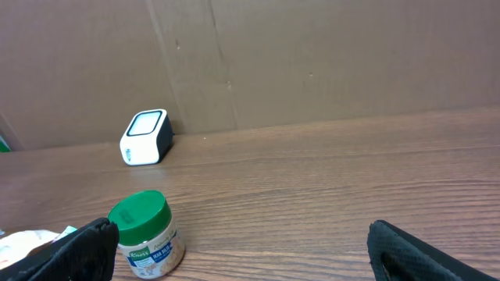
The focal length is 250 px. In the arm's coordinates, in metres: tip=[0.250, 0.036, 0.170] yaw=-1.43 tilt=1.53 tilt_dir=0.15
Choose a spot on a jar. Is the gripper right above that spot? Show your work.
Jar: pixel (151, 247)
Where the gripper would land: below the image
Error right in the image ≈ -0.131 m
Error up in the image ≈ 0.124 m
Image right, in the arm's axes = (cos(yaw), sin(yaw)) = (cos(-1.43), sin(-1.43)) = (0.140, -0.990)
Image up, in the arm's axes = (-sin(yaw), cos(yaw)) = (0.990, 0.140)
Move = error right × image right + error up × image up = -0.131 × (0.140, -0.990) + 0.124 × (0.990, 0.140) = (0.104, 0.147) m
New position = tip + move = (0.250, 0.036) + (0.104, 0.147) = (0.354, 0.183) m
Distance to move = √(0.104² + 0.147²) = 0.180 m
Lined up (within 0.02 m)? 0.180 ≥ 0.02, so no
